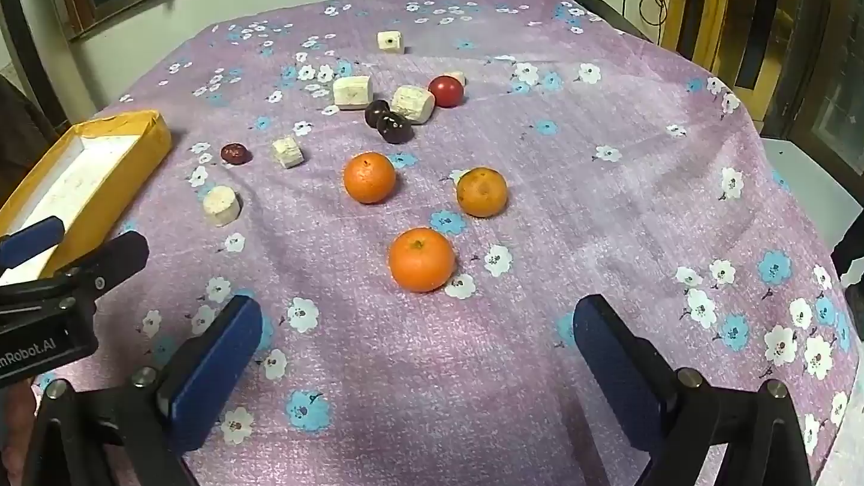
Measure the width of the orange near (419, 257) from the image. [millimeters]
Around 32 millimeters across.
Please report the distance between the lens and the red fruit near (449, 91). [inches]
It's about 12.1 inches away.
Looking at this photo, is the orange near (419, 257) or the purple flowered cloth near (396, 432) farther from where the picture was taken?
The orange, it's more distant.
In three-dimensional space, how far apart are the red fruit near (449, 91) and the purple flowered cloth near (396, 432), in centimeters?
I'd say 25.9 centimeters.
